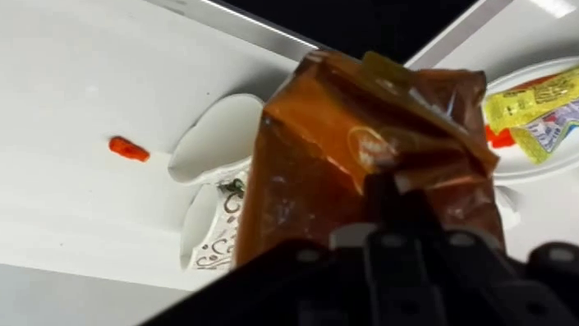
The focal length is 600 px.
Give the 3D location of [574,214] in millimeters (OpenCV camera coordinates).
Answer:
(275, 50, 589)

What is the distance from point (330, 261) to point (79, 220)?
41.6 centimetres

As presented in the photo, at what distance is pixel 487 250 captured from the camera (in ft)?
0.412

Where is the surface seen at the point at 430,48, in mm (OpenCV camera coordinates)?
(86, -70, 369)

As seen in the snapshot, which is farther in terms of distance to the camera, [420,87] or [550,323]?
[420,87]

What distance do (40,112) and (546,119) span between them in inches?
13.42

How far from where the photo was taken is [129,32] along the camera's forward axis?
333 mm

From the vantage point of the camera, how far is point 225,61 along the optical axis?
36.1cm

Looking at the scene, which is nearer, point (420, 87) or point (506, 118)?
point (420, 87)

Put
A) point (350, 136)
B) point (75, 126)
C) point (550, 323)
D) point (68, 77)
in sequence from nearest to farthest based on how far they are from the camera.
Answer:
point (550, 323)
point (350, 136)
point (68, 77)
point (75, 126)

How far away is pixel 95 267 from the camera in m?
0.567

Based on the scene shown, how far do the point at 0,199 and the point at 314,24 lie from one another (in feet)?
0.917

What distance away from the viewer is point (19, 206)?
469mm

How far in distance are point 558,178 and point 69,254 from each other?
43.5 centimetres

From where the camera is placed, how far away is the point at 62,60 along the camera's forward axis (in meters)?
0.346

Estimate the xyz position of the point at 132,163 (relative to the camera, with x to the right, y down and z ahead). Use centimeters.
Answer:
(-11.4, 0.0, 43.7)

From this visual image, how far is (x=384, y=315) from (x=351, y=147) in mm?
74

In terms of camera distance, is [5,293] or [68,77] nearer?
[68,77]

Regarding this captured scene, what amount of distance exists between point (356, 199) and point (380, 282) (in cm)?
6.0

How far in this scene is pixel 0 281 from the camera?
21.03 inches

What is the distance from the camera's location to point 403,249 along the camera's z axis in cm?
12.2

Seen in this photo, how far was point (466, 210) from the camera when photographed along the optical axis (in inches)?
6.25

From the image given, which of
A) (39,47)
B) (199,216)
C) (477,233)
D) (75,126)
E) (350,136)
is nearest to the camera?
(477,233)
